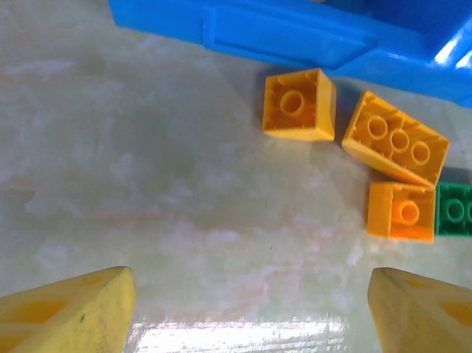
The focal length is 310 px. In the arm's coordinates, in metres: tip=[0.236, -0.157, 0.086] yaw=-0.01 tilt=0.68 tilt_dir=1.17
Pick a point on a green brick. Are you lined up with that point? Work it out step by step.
Green brick: pixel (466, 207)
Spot straight below the gripper: (213, 237)
Error right in the image ≈ 0.152 m
Error up in the image ≈ 0.017 m
Image right, in the arm's axes = (cos(yaw), sin(yaw)) = (cos(-0.01), sin(-0.01)) = (1.000, -0.010)
Image up, in the arm's axes = (-sin(yaw), cos(yaw)) = (0.010, 1.000)
Move = error right × image right + error up × image up = 0.152 × (1.000, -0.010) + 0.017 × (0.010, 1.000) = (0.152, 0.015) m
New position = tip + move = (0.236, -0.157) + (0.152, 0.015) = (0.388, -0.142) m
Length of the move = √(0.152² + 0.015²) = 0.153 m
Lined up (within 0.02 m)? 0.153 ≥ 0.02, so no
